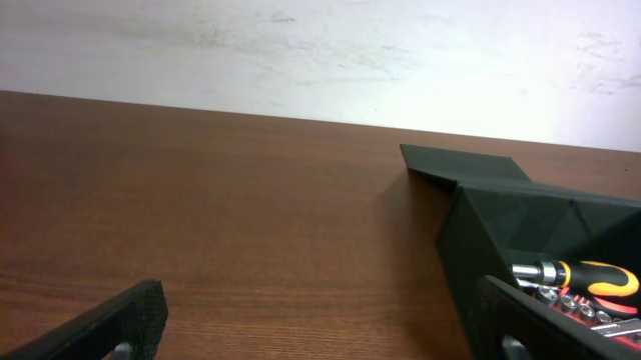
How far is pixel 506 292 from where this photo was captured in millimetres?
79

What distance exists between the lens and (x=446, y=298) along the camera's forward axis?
306 millimetres

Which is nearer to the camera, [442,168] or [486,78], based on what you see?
[442,168]

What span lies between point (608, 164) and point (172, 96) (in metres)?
0.82

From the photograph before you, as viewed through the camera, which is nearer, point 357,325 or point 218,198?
point 357,325

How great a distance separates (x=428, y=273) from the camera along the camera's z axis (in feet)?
1.08

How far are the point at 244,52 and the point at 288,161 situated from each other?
8.43 inches

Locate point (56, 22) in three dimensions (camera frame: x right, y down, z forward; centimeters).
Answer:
(-42.0, -25.2, 51.1)

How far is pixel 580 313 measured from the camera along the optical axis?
0.28m

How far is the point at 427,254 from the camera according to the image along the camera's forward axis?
0.35 m

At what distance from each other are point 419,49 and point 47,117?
61.3 cm

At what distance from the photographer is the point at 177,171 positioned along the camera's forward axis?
0.43m

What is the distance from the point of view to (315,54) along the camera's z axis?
1.810ft

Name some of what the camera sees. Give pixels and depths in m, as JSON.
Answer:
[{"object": "driver", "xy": [591, 275], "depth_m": 0.297}]

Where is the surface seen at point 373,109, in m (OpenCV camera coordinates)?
(0.097, -0.133, 0.609)

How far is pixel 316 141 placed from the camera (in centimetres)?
54.5

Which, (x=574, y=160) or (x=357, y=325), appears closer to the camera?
(x=357, y=325)

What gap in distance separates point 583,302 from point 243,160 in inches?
16.46
